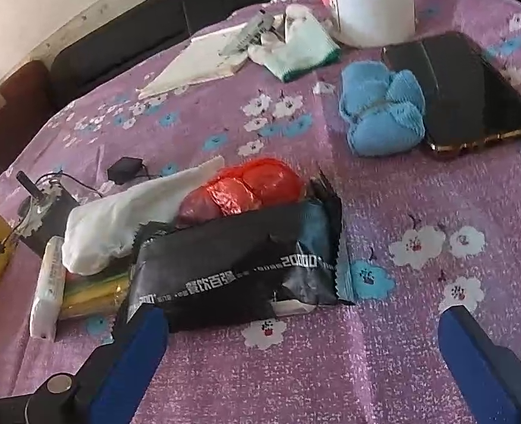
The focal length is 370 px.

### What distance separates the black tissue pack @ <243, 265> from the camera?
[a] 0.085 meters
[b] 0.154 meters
b

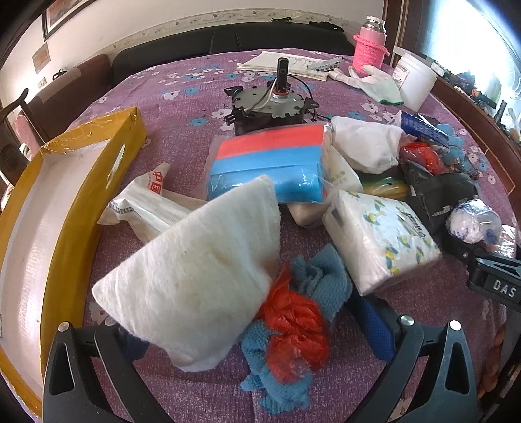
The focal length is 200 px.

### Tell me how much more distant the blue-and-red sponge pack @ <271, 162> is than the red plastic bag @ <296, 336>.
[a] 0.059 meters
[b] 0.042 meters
b

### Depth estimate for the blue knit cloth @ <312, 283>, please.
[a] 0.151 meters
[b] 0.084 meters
b

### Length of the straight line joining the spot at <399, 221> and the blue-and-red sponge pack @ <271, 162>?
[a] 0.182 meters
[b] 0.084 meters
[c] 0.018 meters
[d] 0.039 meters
b

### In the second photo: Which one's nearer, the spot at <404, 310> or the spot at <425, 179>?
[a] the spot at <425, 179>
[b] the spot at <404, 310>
b

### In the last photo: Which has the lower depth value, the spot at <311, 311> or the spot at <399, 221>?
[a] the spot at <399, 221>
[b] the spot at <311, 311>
b

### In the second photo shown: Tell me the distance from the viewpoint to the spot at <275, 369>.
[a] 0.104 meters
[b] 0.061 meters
b

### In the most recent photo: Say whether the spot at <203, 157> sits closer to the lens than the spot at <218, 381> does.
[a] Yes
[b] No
b

